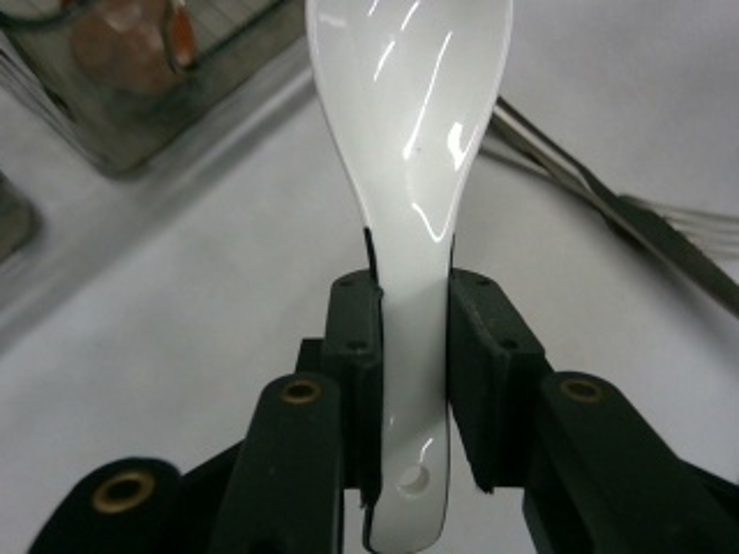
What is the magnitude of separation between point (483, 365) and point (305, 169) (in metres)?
0.142

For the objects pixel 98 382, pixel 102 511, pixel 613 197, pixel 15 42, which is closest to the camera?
pixel 102 511

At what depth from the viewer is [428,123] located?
0.290ft

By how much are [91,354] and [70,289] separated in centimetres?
2.3

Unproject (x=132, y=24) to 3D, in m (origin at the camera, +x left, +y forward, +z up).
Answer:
(0.061, 0.128, 0.065)

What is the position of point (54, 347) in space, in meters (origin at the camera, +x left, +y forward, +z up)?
(0.102, 0.161, -0.023)

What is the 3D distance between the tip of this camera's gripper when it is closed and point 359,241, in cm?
8.2

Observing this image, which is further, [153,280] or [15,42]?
[153,280]

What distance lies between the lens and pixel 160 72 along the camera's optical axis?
0.151 metres

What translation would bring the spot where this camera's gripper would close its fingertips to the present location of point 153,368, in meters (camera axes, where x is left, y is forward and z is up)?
(0.081, 0.052, -0.023)

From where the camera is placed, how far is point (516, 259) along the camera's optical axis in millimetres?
203

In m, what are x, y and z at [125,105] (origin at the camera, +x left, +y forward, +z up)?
(0.073, 0.149, 0.052)

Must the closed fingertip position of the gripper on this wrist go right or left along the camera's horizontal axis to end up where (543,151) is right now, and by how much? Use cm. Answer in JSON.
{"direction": "right", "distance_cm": 6.3}

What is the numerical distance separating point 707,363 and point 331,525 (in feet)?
0.710

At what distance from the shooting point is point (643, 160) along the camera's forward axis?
9.09 inches

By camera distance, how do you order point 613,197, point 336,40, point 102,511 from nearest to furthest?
point 102,511
point 336,40
point 613,197

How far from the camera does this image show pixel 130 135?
162mm

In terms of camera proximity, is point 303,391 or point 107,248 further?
point 107,248

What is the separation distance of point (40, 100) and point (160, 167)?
42 millimetres

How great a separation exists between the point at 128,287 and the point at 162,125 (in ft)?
0.187

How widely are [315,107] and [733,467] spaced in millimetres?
221

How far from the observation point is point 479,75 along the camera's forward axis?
0.091 meters

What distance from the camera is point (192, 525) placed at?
0.190 ft

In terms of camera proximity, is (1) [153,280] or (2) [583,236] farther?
(2) [583,236]

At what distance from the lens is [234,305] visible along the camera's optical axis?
176 millimetres

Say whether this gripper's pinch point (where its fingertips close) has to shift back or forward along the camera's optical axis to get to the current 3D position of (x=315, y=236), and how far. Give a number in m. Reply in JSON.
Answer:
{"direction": "forward", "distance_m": 0.076}

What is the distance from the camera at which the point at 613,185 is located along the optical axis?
0.223 metres
